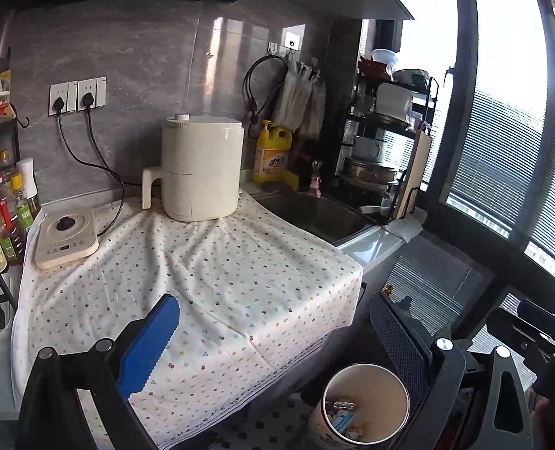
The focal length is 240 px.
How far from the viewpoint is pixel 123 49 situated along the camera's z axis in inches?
16.78

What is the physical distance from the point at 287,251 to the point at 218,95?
56.1 cm

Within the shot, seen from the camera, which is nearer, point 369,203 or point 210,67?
point 210,67

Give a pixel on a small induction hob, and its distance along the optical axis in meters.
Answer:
(66,239), 0.392 meters

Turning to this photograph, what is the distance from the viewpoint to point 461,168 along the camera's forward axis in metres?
0.690

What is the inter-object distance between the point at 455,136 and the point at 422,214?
343 millimetres

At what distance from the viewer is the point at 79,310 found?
0.286 metres

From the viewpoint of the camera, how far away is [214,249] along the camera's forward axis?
1.690 feet

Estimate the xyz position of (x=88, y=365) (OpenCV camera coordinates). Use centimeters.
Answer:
(-6.2, 4.6, 5.0)

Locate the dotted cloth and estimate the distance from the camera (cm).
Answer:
(195, 290), 39.8 cm

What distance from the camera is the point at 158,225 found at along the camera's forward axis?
548mm

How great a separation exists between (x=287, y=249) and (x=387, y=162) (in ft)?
2.060

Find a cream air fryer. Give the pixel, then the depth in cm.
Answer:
[201, 169], 53.4 cm

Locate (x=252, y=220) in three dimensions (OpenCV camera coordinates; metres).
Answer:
(-0.068, -0.013, 0.647)

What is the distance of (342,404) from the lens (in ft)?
1.886

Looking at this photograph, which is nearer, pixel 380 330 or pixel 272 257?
pixel 380 330

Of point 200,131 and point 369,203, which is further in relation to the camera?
point 369,203

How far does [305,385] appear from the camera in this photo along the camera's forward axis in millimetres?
1074

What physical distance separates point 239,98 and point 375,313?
0.832 m

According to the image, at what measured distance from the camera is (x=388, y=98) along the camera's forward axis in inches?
26.38
